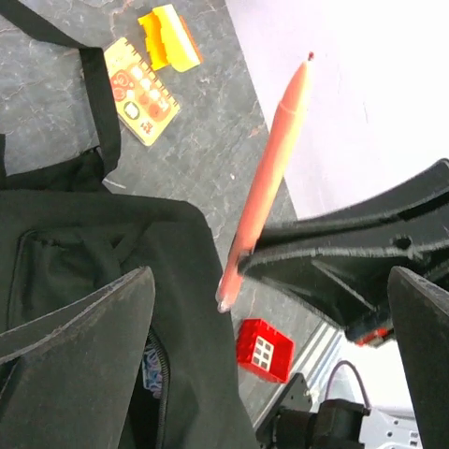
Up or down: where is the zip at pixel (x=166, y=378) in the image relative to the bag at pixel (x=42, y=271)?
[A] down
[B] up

[A]

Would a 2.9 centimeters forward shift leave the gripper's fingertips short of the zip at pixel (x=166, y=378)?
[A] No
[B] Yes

[A]

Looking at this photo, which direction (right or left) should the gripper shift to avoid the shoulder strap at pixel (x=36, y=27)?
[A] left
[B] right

[B]

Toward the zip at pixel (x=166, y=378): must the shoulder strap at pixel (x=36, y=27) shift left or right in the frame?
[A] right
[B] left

[A]

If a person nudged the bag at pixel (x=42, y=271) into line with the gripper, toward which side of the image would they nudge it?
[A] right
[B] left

[A]

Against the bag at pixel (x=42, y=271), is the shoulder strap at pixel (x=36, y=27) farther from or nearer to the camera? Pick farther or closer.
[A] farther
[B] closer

[A]

